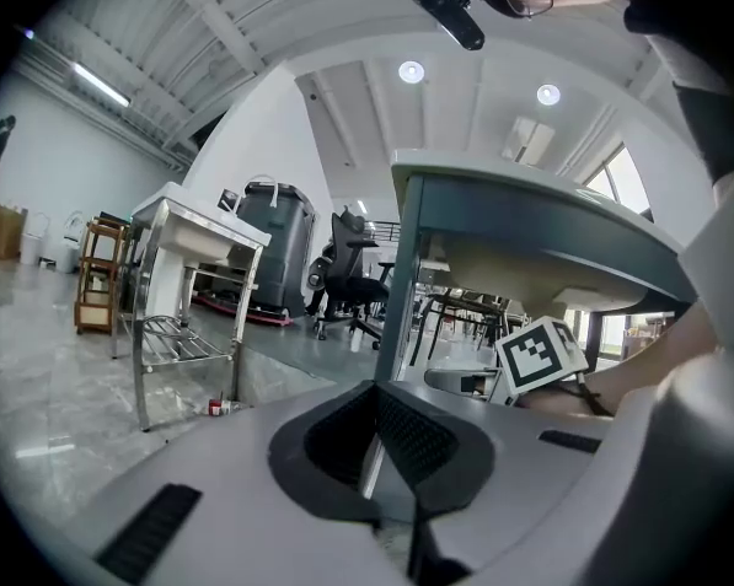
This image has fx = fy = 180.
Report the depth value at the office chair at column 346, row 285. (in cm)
127.0 cm
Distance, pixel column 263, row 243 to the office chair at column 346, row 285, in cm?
62.8 cm
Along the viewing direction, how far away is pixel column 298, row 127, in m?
2.432 m
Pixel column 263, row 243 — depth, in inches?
29.5 in
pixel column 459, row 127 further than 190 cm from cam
Yes
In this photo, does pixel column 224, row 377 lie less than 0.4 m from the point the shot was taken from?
No
